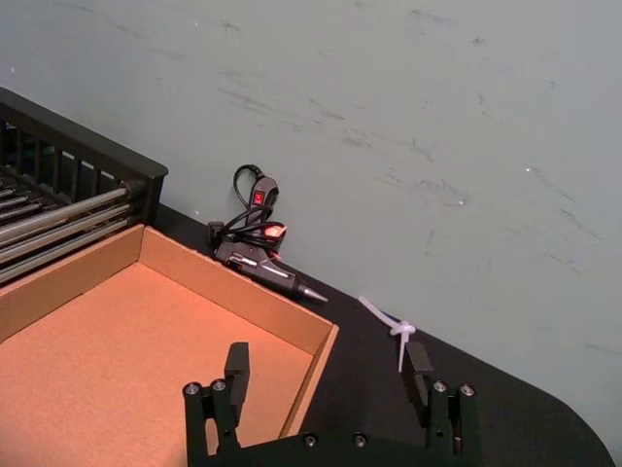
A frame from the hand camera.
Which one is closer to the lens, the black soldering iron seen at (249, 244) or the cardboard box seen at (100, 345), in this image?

the cardboard box

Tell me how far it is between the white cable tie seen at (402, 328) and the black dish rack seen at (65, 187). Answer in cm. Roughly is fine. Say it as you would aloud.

thirty-seven centimetres

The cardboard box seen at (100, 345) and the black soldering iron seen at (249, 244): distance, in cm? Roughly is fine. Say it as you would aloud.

sixteen centimetres

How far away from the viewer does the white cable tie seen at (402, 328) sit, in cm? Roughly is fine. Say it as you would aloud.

thirty-nine centimetres

